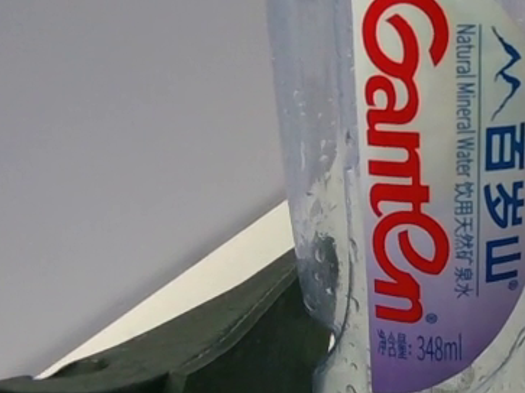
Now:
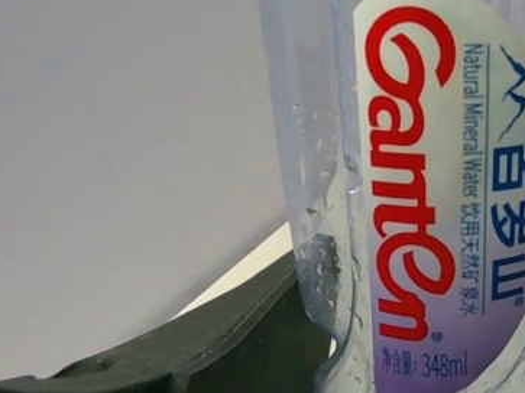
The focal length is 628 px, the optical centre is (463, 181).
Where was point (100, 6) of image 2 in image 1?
out of view
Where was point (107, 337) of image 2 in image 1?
[101, 296]
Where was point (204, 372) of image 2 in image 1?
on the gripper
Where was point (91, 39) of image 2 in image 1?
out of view
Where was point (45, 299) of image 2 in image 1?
[41, 252]
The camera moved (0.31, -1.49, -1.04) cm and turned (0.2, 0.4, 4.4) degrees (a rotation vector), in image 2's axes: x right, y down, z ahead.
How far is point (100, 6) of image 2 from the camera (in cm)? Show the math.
In image 1: out of view, so can't triangulate
Depth by eye: about 60.5 cm
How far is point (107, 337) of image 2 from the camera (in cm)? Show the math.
In image 1: (101, 296)
Lens distortion: small
With the camera's turn undone = (101, 296) rotated by (-0.2, -0.4, -4.4) degrees = (105, 326)
Parallax in y = 326 - 337 = -11 px
Pixels from centre = 326 - 181 = 145 px
Depth = (focal length * move down - pixels from centre * move ahead) / parallax = (628 * (-1.49) - 145 * (-1.04)) / (-11) = (-935.72 - (-150.8)) / (-11) = -784.92 / (-11) = 71.4 cm
